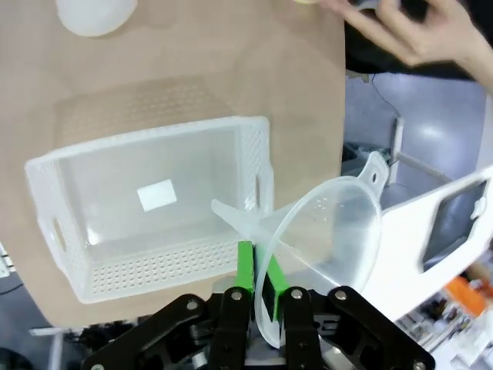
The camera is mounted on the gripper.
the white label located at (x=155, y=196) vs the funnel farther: the white label
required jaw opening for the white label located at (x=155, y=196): 0.03 m
